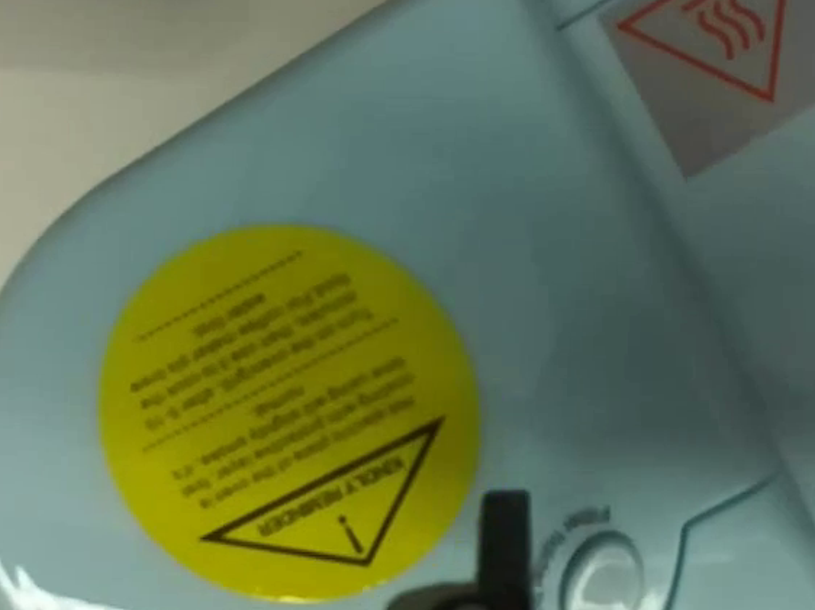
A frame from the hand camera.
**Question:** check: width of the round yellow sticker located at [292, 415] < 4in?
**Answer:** yep

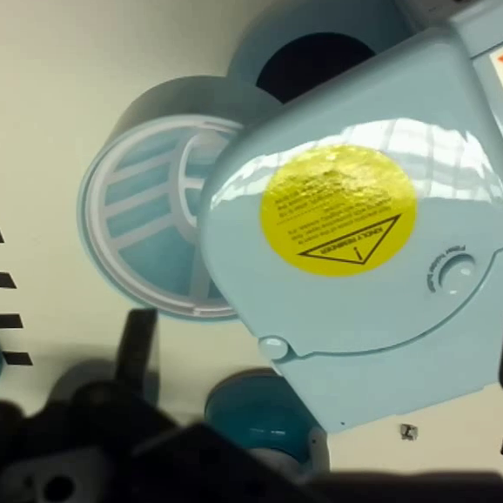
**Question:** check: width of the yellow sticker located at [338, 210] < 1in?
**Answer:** nope

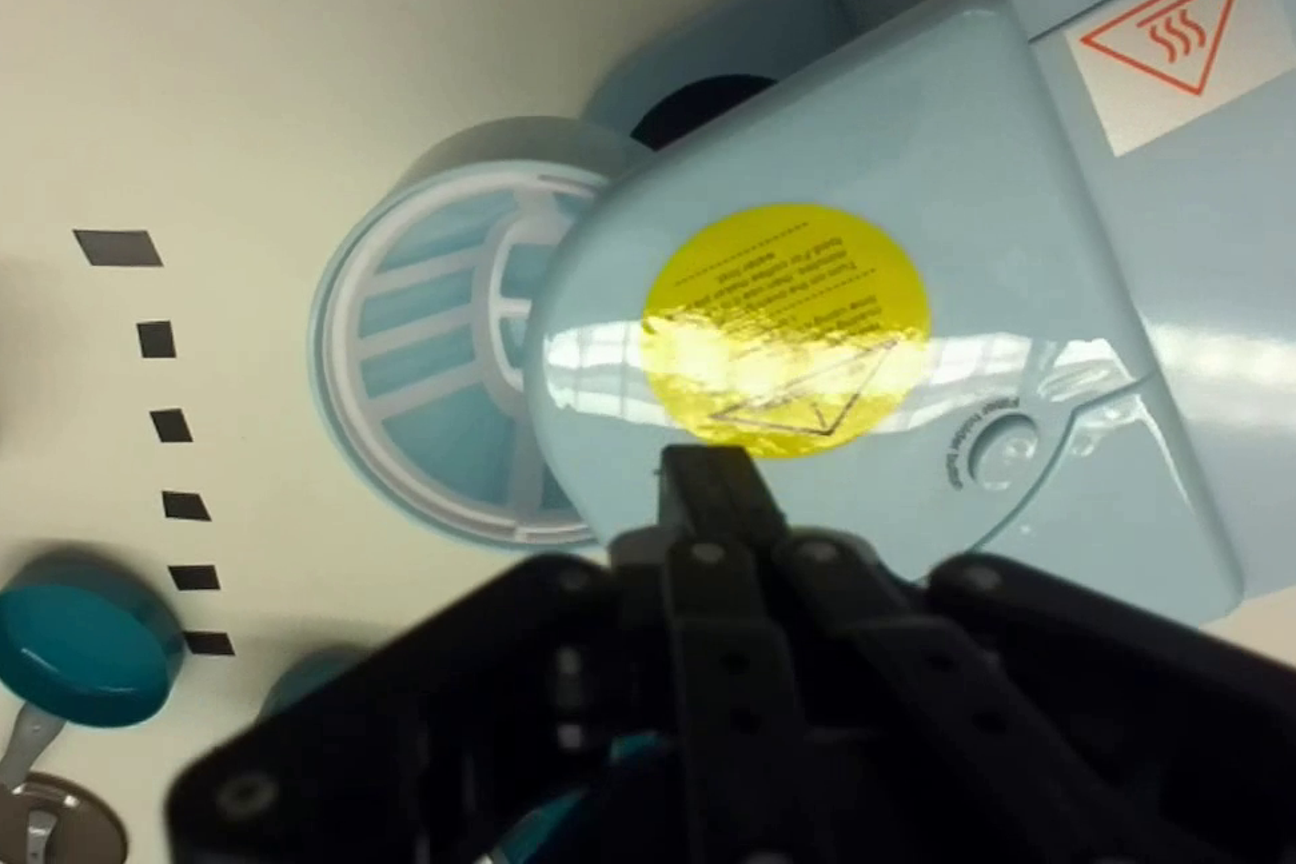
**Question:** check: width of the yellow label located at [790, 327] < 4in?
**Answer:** yep

